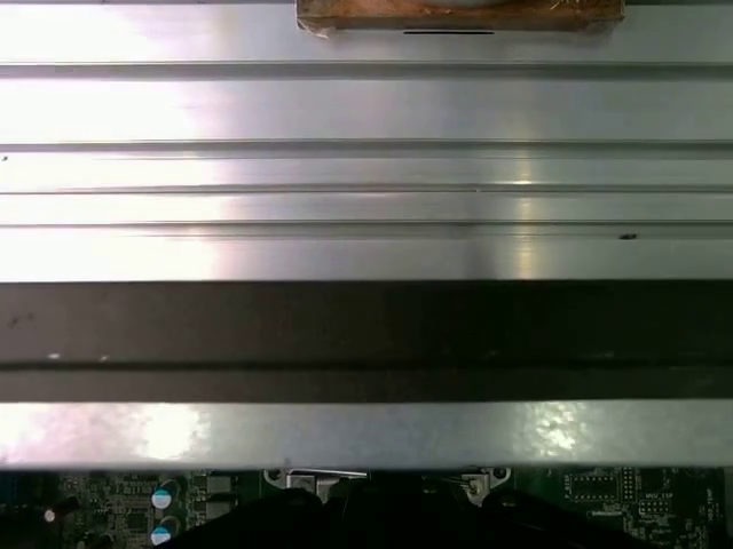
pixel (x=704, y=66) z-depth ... 22.5 centimeters
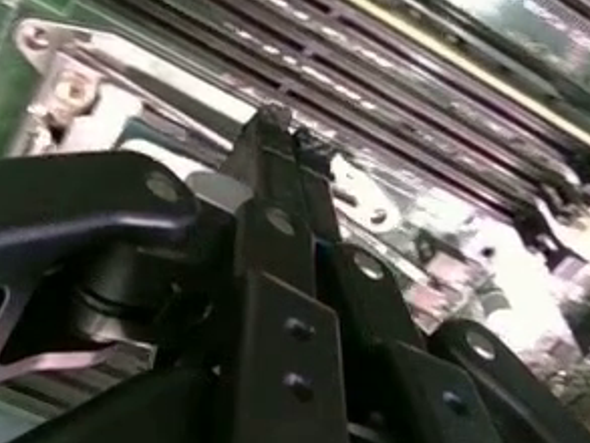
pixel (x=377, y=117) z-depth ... 19.2 centimeters
